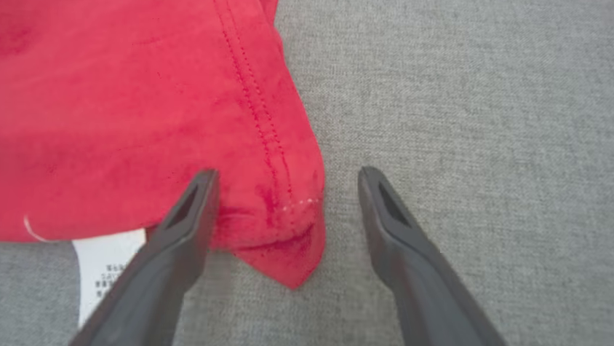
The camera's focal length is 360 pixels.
Question: Which of these two is further from the camera: the spot at pixel x=230, y=106, the spot at pixel x=85, y=17?
Answer: the spot at pixel x=85, y=17

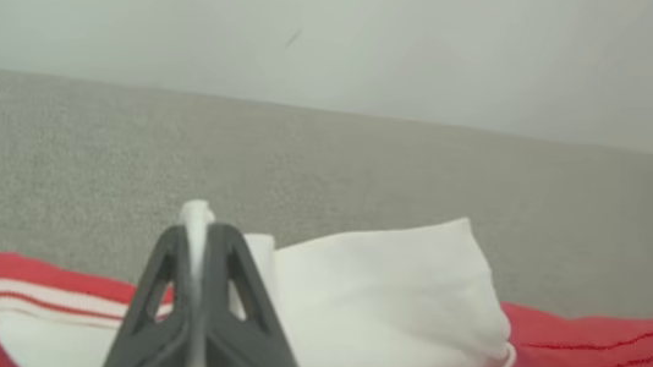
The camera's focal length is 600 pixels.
Question: Which of these two is further from the camera: the spot at pixel x=652, y=226, the spot at pixel x=583, y=48?
Answer: the spot at pixel x=583, y=48

